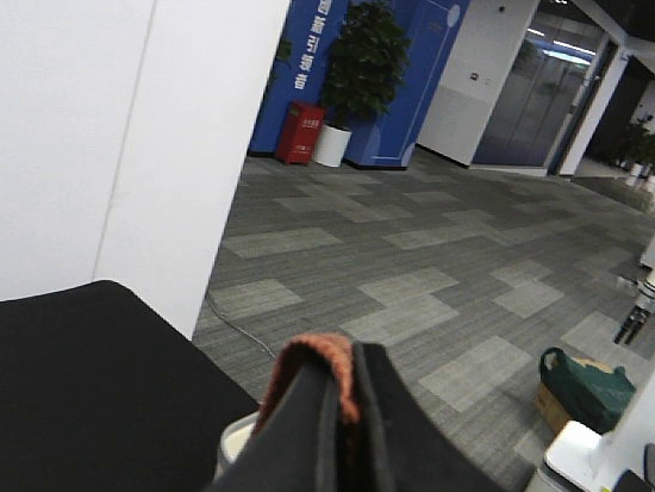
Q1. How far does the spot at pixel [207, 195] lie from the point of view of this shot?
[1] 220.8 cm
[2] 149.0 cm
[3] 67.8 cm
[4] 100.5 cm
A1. [2]

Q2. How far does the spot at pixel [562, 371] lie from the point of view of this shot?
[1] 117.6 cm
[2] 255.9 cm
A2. [2]

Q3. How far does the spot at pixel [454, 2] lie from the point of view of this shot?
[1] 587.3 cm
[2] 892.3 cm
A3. [1]

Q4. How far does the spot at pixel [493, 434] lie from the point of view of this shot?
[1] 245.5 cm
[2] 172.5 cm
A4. [1]

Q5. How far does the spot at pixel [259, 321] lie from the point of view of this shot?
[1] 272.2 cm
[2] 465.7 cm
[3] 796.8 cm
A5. [1]

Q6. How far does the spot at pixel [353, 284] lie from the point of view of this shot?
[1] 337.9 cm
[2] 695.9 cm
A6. [1]

